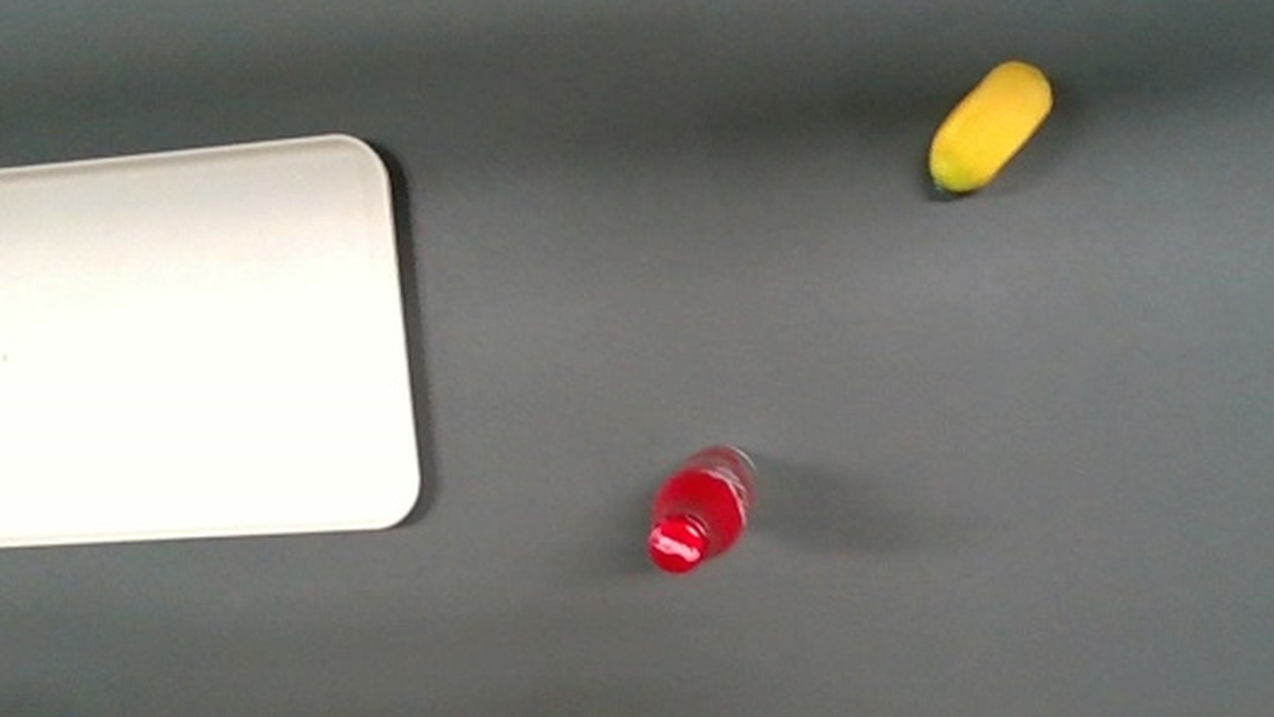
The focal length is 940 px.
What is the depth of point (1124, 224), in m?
0.586
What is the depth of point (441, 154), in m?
0.623
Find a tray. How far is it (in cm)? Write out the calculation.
Pixel: (168, 353)
Endpoints: (155, 157), (174, 536)
Apparent size = √((174 − 155)² + (536 − 157)²) = 379 px
Physical size ≈ 26.7 cm
Distance = focal length × physical size ÷ apparent size = 940 × 26.7 ÷ 379 = 66.2 cm
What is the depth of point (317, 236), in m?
0.637
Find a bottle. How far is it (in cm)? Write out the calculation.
Pixel: (703, 501)
Endpoints: (669, 478), (734, 543)
Apparent size = √((734 − 669)² + (543 − 478)²) = 92 px
Physical size ≈ 5.1 cm
Distance = focal length × physical size ÷ apparent size = 940 × 5.1 ÷ 92 = 52.1 cm
